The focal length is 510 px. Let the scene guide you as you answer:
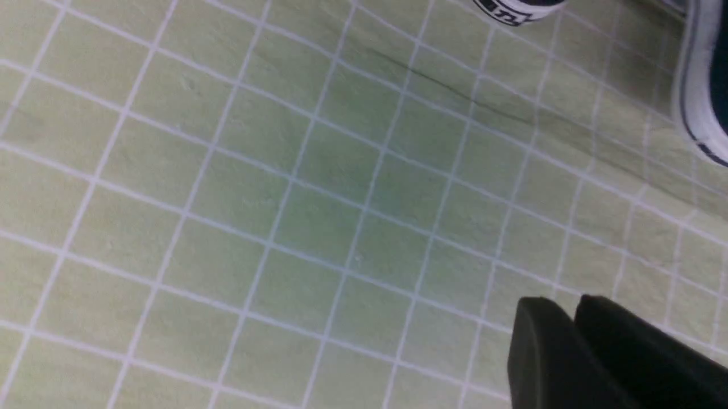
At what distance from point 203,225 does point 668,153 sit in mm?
344

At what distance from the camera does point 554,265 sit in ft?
1.163

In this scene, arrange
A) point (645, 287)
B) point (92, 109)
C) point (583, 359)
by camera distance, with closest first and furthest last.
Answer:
point (583, 359) → point (92, 109) → point (645, 287)

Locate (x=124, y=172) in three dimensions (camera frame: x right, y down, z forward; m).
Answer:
(-0.131, -0.021, 0.279)

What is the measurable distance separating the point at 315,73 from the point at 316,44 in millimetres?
19

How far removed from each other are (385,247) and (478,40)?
0.531 ft

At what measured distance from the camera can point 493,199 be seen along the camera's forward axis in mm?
346

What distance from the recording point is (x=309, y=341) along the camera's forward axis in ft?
0.981

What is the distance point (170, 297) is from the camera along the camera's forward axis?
0.916ft

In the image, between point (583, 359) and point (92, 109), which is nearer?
point (583, 359)

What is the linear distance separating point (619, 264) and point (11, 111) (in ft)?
1.278

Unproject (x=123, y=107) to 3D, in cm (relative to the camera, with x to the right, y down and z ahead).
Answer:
(-13.3, -5.7, 28.2)

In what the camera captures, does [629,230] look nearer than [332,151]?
No

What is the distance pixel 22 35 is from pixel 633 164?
39.9 centimetres

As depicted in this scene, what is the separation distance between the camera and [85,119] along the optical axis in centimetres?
27.6

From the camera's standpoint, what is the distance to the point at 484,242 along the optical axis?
0.341 meters

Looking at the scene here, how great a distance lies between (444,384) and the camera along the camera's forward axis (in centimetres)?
32.2

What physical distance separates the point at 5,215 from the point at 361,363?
0.206 metres

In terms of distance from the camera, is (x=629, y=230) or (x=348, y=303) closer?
(x=348, y=303)

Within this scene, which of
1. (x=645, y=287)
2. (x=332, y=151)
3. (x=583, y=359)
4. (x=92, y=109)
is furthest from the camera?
(x=645, y=287)

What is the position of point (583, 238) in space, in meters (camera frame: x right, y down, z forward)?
(0.153, 0.019, 0.364)

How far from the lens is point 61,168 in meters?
0.270

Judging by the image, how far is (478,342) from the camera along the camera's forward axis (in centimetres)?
33.1
